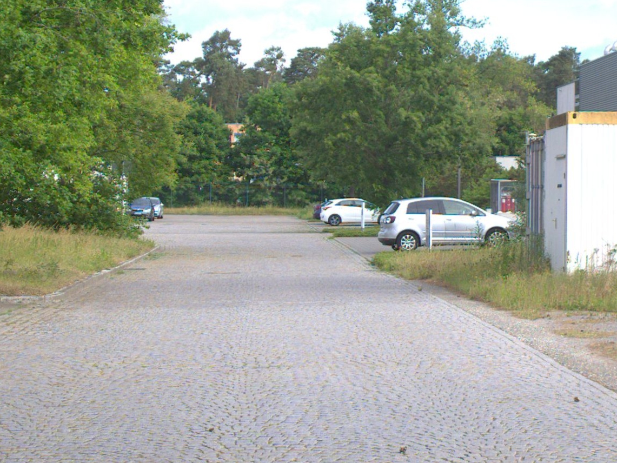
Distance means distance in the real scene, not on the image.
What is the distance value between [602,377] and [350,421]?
13.2 feet

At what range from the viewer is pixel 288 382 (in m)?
15.2

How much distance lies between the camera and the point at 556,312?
24.4 metres

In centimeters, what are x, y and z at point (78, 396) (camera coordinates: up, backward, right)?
(-126, -1424, -176)

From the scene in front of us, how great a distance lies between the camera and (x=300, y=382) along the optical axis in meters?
15.2

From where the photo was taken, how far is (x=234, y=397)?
560 inches

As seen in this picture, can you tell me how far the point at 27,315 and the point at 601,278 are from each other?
807cm

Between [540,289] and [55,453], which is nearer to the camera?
[55,453]

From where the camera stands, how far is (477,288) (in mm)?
29609

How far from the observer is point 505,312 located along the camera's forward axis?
24501 millimetres

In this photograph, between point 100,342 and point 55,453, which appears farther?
point 100,342

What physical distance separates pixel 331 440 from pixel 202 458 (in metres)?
0.96

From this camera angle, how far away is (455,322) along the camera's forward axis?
74.2 ft

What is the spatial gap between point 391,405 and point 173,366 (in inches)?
154

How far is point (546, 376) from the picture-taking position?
1581cm

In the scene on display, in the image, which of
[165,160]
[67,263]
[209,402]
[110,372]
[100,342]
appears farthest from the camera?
[165,160]

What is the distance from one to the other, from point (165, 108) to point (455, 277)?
73.8 ft

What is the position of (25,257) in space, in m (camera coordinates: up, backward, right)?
(-0.50, -35.83, -5.47)

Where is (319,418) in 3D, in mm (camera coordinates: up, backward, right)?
(-1277, -12721, 74)

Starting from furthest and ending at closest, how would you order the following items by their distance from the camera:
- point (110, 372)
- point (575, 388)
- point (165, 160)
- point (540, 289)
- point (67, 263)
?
point (165, 160) → point (67, 263) → point (540, 289) → point (110, 372) → point (575, 388)

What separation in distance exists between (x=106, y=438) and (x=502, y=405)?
3.15 metres

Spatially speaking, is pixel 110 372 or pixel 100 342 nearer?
pixel 110 372

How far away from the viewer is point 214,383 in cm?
1520
